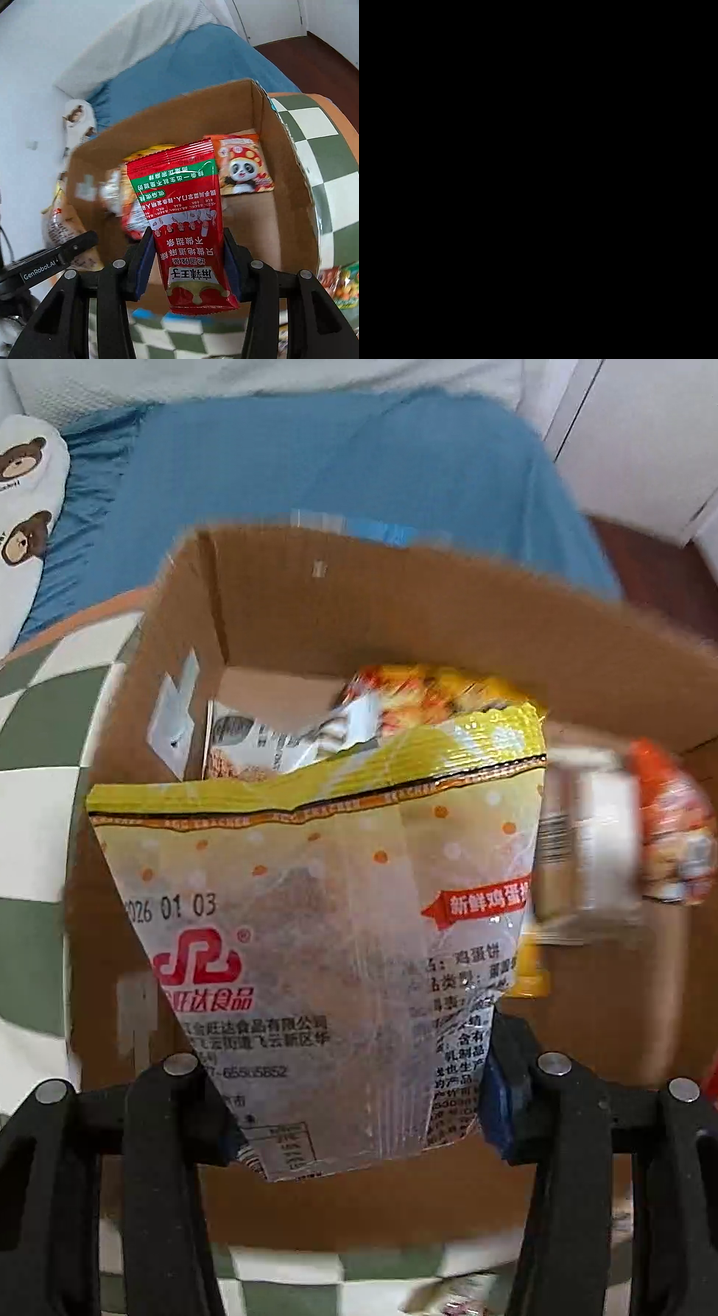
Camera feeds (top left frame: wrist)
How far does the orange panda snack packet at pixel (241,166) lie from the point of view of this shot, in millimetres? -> 211 mm
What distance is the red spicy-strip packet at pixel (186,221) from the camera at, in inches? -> 3.9 in
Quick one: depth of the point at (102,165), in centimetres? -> 33.4 cm
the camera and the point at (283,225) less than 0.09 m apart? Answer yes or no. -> No
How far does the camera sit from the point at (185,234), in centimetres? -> 10.0 cm
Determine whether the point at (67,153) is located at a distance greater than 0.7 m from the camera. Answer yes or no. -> Yes
